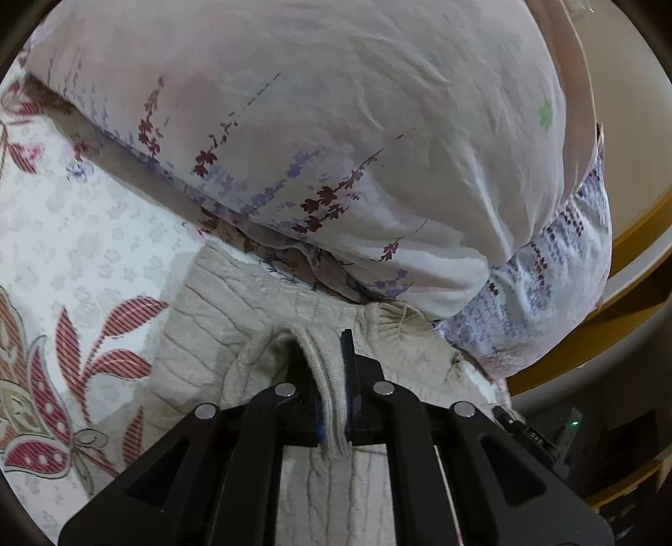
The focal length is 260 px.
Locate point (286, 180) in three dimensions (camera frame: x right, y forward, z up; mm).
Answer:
(-23, 117, 45)

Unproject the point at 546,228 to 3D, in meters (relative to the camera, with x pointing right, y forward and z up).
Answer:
(0.282, 0.257, 0.061)

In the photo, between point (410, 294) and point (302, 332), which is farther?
point (410, 294)

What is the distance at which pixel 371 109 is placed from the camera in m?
0.093

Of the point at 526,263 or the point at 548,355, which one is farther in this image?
the point at 548,355

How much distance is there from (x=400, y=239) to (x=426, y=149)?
0.205 ft

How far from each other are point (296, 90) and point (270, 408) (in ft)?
0.376

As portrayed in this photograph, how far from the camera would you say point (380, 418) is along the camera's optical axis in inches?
2.75

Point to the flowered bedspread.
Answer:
(84, 231)

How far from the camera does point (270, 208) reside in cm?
13.3

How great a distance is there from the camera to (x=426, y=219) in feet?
0.483

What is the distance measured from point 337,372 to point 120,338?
93mm

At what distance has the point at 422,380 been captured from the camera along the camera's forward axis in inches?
9.35

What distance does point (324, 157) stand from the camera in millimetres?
109

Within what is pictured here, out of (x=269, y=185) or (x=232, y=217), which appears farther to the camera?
(x=232, y=217)

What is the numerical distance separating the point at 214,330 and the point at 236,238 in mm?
75

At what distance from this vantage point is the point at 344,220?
5.42 inches

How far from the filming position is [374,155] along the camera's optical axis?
0.110 metres

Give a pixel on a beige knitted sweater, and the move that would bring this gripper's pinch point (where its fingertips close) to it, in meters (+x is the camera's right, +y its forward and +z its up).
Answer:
(235, 318), offset (-0.043, -0.024, 0.015)
